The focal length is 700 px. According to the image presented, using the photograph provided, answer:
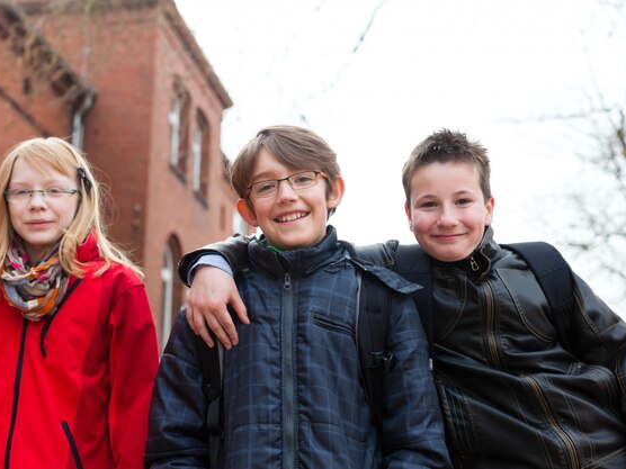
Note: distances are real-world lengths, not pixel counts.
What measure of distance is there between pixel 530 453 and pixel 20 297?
1.79 metres

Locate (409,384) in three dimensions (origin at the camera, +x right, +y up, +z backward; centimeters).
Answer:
(30, -46, -216)

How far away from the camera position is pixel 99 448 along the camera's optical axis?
8.03 ft

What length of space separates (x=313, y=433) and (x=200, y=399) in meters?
0.39

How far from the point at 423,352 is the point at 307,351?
0.38m

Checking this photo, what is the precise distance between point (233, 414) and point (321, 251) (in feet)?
1.94

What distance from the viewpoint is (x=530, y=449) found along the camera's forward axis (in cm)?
221

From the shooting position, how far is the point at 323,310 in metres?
2.23

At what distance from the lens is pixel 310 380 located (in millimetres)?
2117

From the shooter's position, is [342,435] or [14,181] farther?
[14,181]

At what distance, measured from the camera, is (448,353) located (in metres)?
2.37

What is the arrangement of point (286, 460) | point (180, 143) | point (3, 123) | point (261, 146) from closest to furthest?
1. point (286, 460)
2. point (261, 146)
3. point (3, 123)
4. point (180, 143)

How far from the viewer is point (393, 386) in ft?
7.15

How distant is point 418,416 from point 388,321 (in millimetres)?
317

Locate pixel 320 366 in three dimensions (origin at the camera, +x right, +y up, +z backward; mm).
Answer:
(22, -401, -2142)

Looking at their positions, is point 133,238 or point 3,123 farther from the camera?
point 133,238

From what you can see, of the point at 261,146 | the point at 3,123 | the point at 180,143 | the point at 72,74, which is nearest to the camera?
the point at 261,146

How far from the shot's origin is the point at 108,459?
8.06 ft

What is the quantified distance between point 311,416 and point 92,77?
14.4 meters

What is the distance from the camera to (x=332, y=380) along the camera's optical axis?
2140 millimetres

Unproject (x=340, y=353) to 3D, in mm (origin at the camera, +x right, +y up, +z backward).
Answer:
(86, -372, -2191)

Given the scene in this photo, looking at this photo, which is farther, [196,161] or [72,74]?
[196,161]

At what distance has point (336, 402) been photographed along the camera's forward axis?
2.11m
